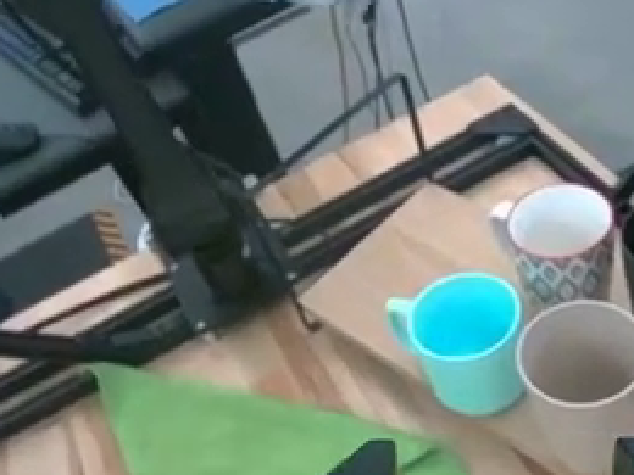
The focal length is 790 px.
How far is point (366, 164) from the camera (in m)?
0.97
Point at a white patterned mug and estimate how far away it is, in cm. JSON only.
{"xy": [554, 227], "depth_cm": 62.9}
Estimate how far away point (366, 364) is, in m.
0.77
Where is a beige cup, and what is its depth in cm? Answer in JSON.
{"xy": [586, 339], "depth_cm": 55.3}
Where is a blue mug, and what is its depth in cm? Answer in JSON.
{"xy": [457, 325], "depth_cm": 63.6}
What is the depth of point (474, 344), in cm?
64.3
